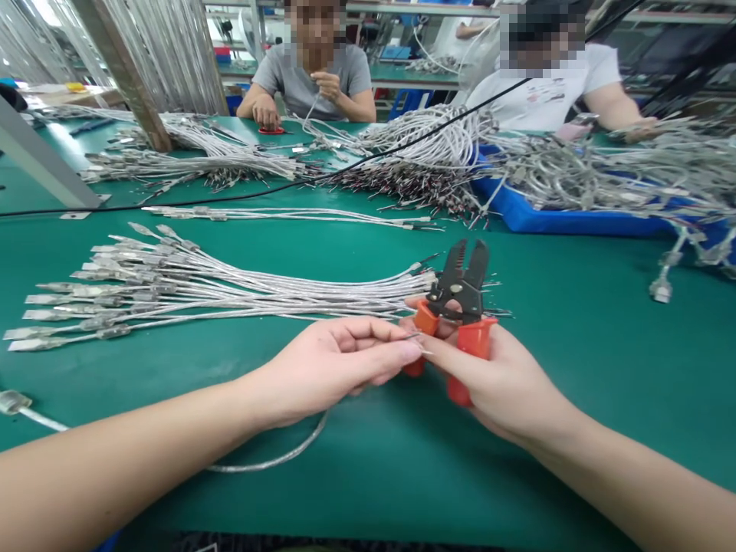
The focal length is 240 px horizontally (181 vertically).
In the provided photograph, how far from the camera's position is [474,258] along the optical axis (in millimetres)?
195

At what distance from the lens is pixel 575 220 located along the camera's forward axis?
0.485 metres

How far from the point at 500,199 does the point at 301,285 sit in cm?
47.0

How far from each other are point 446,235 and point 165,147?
0.741m

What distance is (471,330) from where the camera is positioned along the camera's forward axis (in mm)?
192

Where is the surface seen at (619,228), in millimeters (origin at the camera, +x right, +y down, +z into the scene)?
(395, -104, 495)

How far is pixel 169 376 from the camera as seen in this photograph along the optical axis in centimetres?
21.4

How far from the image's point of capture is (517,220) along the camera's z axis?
50.0 centimetres

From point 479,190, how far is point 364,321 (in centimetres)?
54.0

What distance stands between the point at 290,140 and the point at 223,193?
0.458m

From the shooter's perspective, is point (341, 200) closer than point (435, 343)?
No

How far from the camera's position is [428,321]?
0.715ft

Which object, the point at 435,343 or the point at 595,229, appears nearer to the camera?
the point at 435,343

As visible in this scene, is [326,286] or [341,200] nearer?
[326,286]

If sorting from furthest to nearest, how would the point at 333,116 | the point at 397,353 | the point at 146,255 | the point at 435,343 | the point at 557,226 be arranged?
the point at 333,116, the point at 557,226, the point at 146,255, the point at 435,343, the point at 397,353

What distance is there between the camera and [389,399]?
0.803 ft

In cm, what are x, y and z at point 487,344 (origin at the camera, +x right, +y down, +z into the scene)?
(8.0, 6.4, 19.6)

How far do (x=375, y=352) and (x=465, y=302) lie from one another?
83 mm

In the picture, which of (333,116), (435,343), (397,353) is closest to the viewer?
(397,353)

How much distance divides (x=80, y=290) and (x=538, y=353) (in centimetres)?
61.6

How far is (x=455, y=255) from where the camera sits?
7.94 inches

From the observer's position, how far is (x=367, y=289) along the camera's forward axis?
1.043ft

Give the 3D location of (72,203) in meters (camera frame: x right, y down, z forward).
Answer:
(-0.503, -0.168, 0.299)
